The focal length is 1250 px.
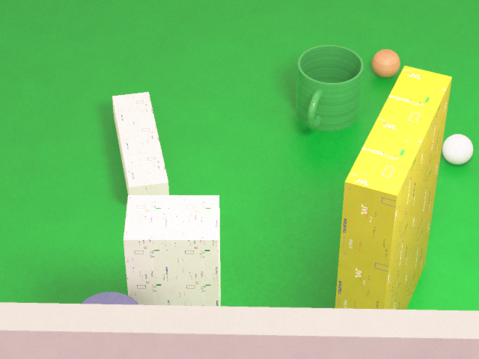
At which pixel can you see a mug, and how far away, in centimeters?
(328, 98), 165.7 centimeters

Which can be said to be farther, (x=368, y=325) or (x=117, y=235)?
(x=117, y=235)

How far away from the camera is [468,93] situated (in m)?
1.756

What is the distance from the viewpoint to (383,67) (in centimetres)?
175.7

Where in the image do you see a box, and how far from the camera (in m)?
(393,196), 1.183 m

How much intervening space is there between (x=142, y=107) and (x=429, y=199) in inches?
17.99

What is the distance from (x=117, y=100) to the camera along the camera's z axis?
1686 mm

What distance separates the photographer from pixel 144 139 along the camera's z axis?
1.626 meters

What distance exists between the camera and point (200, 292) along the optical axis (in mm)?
1365

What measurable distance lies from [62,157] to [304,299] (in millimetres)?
401

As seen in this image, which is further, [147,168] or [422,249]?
[147,168]

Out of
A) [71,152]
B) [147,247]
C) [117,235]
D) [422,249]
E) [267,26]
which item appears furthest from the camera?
[267,26]

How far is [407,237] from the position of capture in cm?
131.5

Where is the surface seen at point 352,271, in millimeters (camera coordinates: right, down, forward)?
(115, 94, 1271)

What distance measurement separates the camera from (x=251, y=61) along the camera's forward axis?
1811 mm

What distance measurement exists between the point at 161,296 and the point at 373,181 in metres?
0.304

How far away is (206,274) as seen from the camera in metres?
1.346

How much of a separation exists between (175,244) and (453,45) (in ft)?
2.302

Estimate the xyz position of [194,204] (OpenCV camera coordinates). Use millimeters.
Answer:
(-49, 27, 1350)
